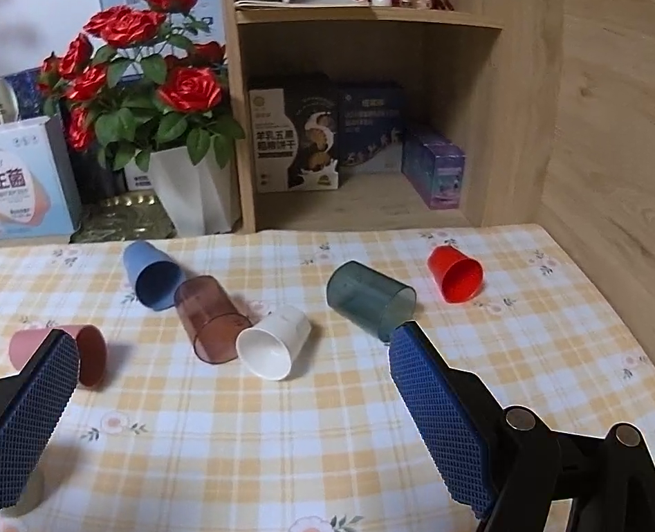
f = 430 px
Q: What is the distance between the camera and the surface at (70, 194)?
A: approx. 71.9 centimetres
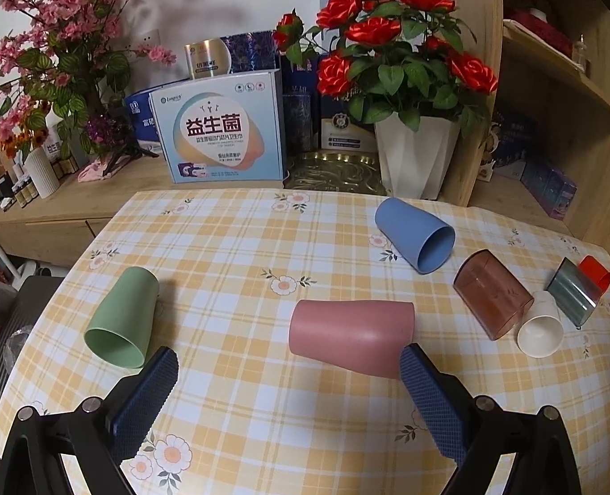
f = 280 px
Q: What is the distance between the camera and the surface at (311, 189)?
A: approx. 53.4 centimetres
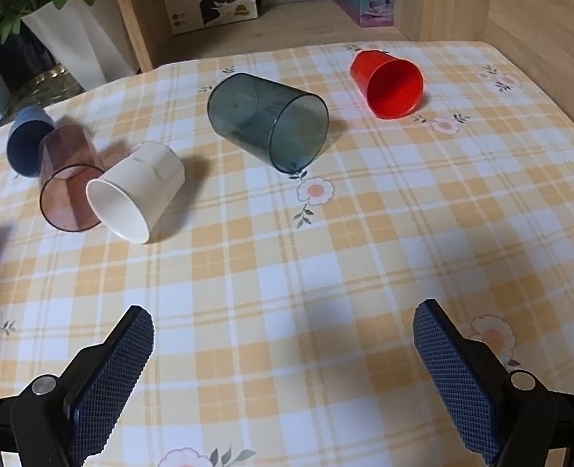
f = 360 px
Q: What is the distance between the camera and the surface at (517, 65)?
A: approx. 41.2 centimetres
